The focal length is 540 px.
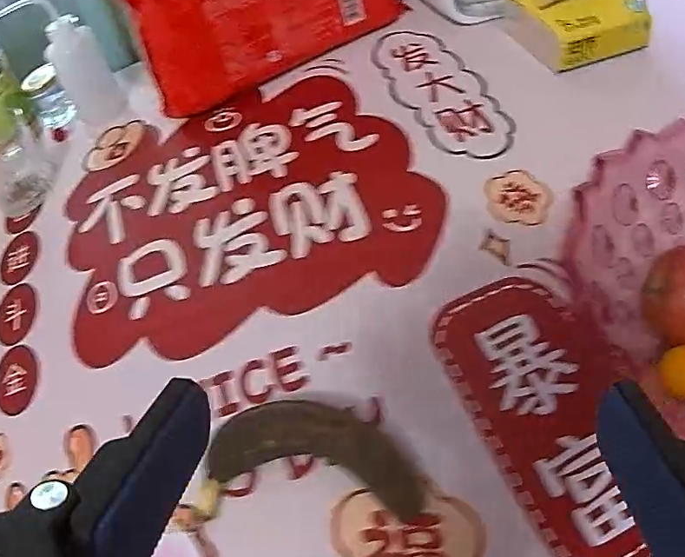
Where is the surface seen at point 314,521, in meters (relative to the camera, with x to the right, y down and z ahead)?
(-0.019, 0.145, 0.295)

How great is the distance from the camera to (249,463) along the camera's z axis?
306 millimetres

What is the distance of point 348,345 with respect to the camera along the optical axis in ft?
1.169

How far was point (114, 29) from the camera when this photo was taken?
60.0 centimetres

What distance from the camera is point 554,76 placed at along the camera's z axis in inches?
18.62

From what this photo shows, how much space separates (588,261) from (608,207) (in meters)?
0.051

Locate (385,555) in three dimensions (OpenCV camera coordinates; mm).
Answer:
(21, 160, 277)

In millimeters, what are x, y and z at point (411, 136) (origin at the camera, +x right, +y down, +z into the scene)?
(59, -124, 455)

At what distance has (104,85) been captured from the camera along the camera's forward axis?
53.3 cm

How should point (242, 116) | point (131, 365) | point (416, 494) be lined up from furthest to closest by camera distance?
point (242, 116)
point (131, 365)
point (416, 494)

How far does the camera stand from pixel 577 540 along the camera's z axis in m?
0.260

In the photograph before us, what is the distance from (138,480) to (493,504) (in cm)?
25.1

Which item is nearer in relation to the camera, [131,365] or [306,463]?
[306,463]

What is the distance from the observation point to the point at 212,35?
458 mm

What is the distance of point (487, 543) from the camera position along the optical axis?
10.66 inches

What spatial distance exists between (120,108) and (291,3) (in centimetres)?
23.3

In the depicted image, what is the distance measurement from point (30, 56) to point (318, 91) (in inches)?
14.44

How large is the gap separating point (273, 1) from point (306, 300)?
11.72 inches

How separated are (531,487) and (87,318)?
35.3 centimetres

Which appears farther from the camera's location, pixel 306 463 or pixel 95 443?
pixel 95 443

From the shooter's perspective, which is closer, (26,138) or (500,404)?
(500,404)

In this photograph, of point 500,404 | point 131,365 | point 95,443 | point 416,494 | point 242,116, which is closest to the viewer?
point 416,494

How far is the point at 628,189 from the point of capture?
326 millimetres
